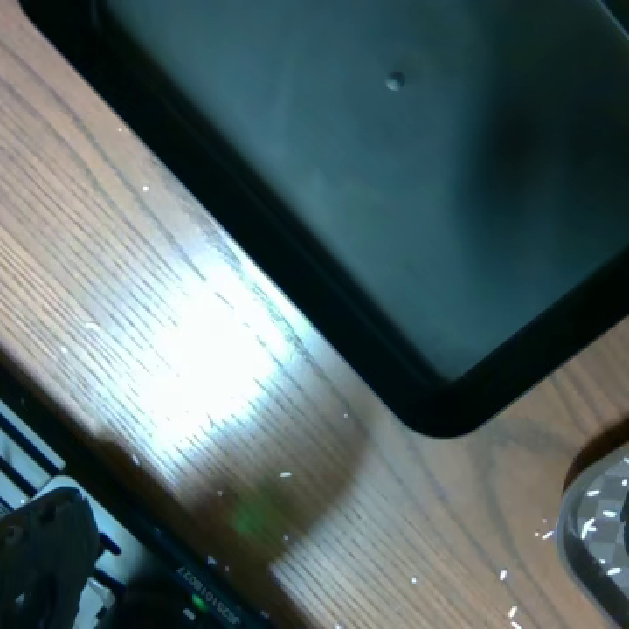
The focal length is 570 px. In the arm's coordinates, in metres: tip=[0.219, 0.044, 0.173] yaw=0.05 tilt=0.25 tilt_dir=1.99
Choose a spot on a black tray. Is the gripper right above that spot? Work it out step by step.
Black tray: at (476, 165)
Going straight down, the gripper lands at: (388, 303)
Offset right in the image ~ 0.038 m
Offset up in the image ~ 0.065 m
Image right, in the arm's axes = (cos(yaw), sin(yaw)) = (cos(0.05), sin(0.05)) = (0.999, 0.050)
Image up, in the arm's axes = (-sin(yaw), cos(yaw)) = (-0.050, 0.999)
Move = offset right * image right + offset up * image up = 0.038 * (0.999, 0.050) + 0.065 * (-0.050, 0.999) = (0.035, 0.067) m
Target = tip + move = (0.219, 0.044) + (0.035, 0.067) = (0.254, 0.111) m
Length of the move = sqrt(0.035**2 + 0.067**2) = 0.076 m
Lined up (within 0.02 m)? 0.076 >= 0.02, so no
